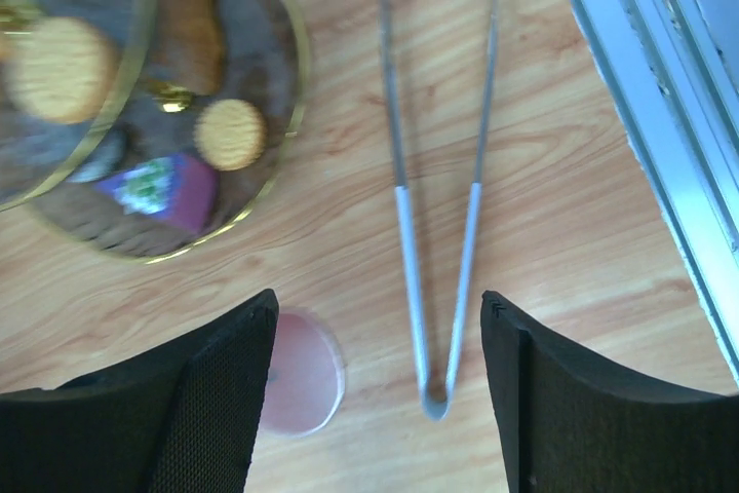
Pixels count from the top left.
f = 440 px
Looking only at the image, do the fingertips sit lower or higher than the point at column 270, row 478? higher
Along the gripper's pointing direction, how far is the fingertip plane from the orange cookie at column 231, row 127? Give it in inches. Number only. 6.8
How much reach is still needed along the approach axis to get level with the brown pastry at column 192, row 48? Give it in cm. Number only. 21.0
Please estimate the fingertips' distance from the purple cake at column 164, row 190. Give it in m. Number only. 0.200
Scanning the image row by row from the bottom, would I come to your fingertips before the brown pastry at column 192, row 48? yes
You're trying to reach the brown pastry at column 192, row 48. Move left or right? left
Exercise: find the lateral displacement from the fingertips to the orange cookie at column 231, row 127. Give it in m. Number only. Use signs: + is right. -0.109
